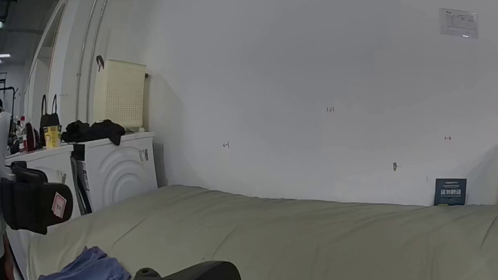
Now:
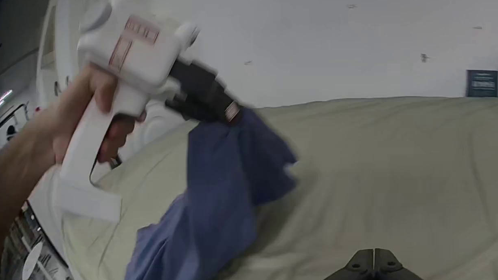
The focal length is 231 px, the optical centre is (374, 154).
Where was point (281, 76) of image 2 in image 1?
[256, 165]
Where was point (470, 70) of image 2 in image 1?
[439, 179]
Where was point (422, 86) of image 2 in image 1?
[392, 193]
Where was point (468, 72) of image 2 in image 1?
[437, 181]
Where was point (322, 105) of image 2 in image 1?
[293, 206]
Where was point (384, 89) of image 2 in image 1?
[355, 193]
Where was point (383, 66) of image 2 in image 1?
[355, 171]
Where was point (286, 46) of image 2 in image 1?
[265, 137]
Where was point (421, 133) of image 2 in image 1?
[386, 254]
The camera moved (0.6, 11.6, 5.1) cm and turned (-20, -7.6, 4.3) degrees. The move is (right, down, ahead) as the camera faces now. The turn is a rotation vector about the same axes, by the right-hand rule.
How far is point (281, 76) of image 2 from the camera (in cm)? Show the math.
Same point in image 1: (256, 165)
Lens distortion: too large to triangulate
Depth ≈ 117.8 cm
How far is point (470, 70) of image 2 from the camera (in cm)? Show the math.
Same point in image 1: (439, 179)
Lens distortion: too large to triangulate
Depth ≈ 105.6 cm
